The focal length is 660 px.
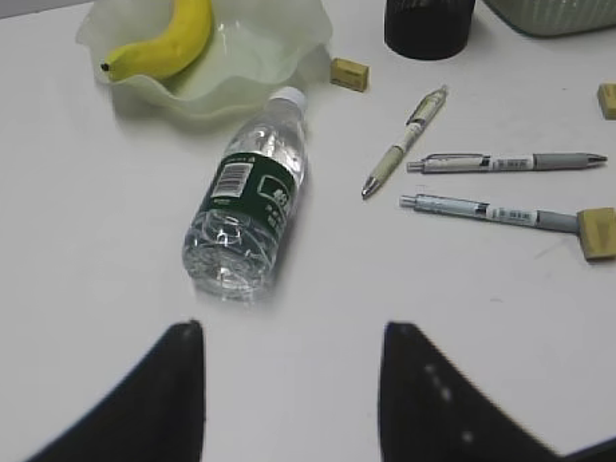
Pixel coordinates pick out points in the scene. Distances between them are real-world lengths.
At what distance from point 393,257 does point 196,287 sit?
0.134 metres

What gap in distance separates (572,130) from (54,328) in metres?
0.412

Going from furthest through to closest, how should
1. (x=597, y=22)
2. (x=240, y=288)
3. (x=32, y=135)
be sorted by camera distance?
(x=597, y=22)
(x=32, y=135)
(x=240, y=288)

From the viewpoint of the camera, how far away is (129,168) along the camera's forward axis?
514 millimetres

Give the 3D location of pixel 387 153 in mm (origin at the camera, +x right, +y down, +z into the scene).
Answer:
(61, -60, 507)

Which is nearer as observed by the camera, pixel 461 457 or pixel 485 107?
pixel 461 457

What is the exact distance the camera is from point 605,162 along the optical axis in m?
0.507

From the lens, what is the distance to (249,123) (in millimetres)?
477

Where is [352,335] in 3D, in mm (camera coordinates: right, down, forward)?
(28, 64, 414)

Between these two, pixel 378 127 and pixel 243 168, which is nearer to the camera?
pixel 243 168

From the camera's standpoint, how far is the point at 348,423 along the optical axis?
378mm

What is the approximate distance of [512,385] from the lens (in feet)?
1.288

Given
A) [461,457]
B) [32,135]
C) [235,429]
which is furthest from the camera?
[32,135]

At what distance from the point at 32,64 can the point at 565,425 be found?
529mm

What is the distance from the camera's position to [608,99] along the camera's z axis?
537 millimetres

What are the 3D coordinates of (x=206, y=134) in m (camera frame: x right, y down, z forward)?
(-0.084, -0.080, 0.537)

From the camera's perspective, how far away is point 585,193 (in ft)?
1.600

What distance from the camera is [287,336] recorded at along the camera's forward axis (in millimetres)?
414

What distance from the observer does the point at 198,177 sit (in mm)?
504

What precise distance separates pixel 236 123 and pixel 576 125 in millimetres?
274

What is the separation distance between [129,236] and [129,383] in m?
0.387

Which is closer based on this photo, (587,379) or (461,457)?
(461,457)

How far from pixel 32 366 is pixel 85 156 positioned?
0.187 meters
